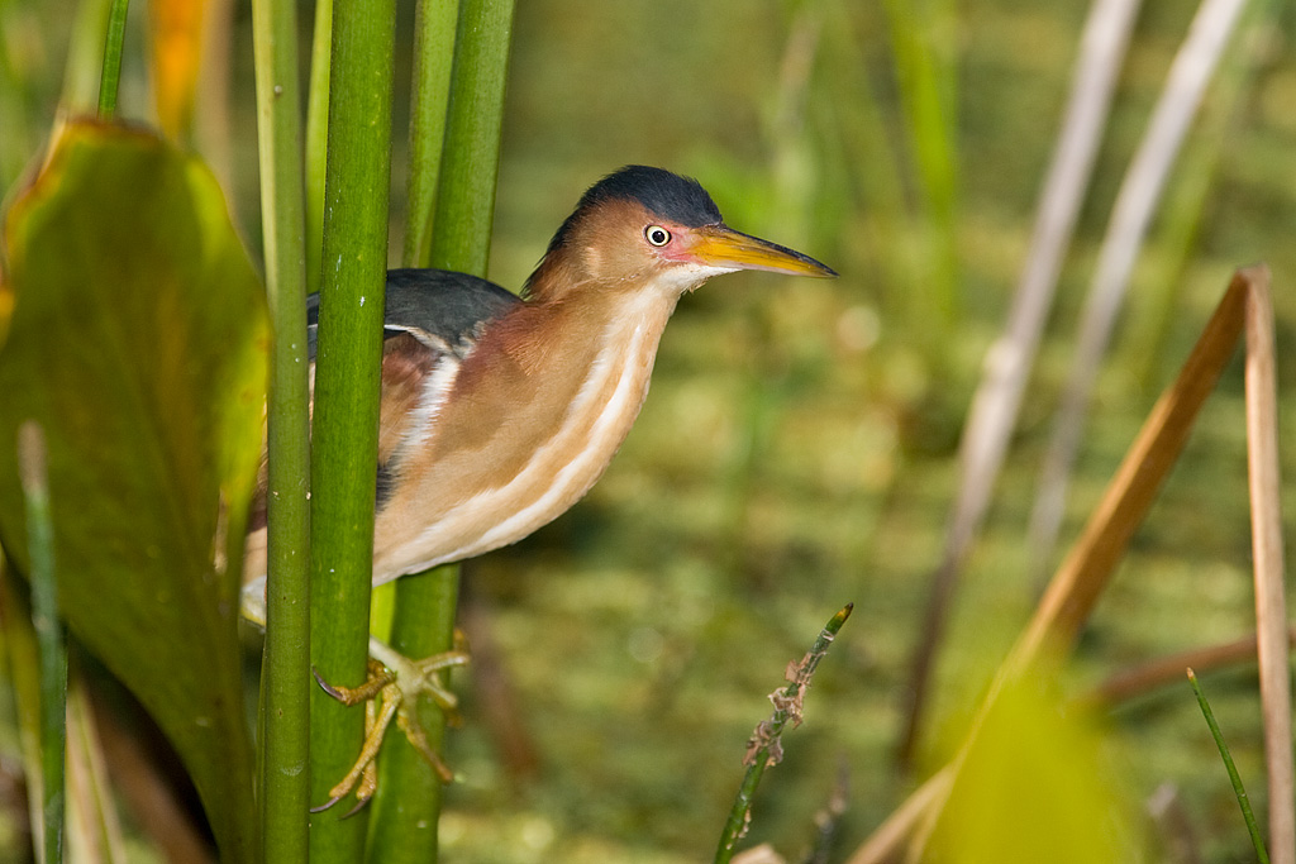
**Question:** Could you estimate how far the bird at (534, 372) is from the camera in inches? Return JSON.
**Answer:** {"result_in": 23.5}

